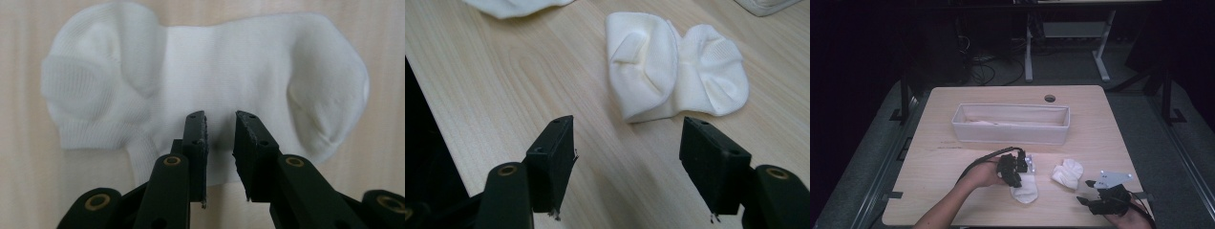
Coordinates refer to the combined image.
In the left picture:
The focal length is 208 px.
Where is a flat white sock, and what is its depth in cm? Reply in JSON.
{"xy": [215, 86], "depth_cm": 11.2}
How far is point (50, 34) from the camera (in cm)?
10.5
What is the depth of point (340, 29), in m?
0.115
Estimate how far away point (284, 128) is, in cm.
11.5
